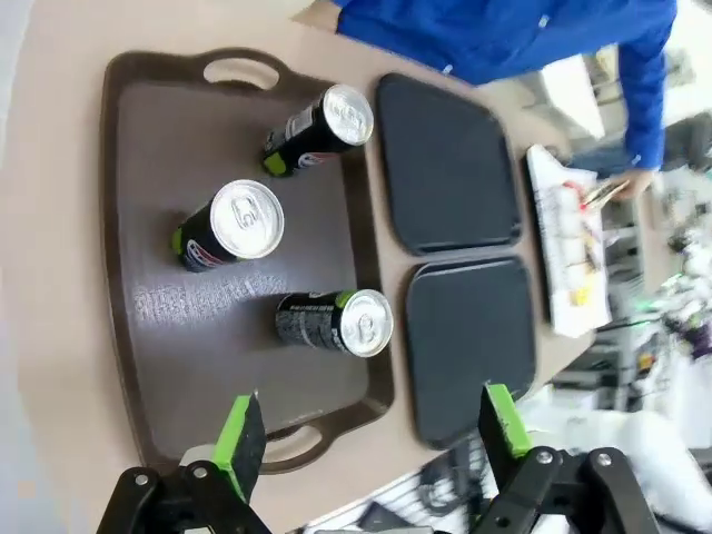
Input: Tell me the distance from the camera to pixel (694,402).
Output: approximately 2164 mm
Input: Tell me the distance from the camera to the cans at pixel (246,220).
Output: approximately 254 mm
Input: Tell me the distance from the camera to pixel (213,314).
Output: approximately 351 mm
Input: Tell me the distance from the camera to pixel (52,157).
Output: approximately 263 mm
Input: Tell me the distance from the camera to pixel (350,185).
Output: approximately 456 mm
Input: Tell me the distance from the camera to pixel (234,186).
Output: approximately 249 mm
